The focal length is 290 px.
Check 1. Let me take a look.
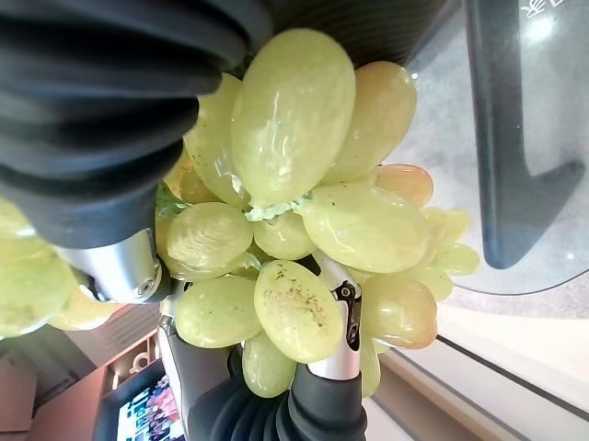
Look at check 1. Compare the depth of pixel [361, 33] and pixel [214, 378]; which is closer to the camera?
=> pixel [361, 33]
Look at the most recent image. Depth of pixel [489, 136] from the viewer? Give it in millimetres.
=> 480 mm
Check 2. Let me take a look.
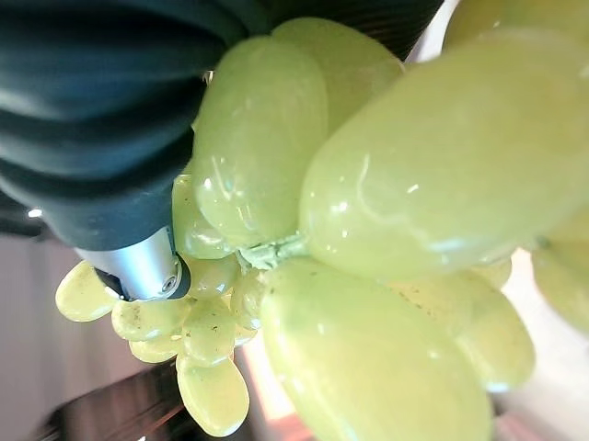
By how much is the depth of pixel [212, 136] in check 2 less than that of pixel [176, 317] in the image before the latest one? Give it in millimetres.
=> 38 mm
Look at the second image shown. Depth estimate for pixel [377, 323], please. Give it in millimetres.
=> 58 mm
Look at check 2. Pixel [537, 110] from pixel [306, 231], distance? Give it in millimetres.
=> 44 mm
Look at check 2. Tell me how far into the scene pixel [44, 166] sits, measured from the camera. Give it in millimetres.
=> 48 mm
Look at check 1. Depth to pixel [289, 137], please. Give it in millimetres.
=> 66 mm
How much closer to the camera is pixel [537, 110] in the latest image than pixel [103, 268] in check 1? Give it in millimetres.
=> 29 mm
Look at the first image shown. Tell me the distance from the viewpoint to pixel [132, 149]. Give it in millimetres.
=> 50 mm
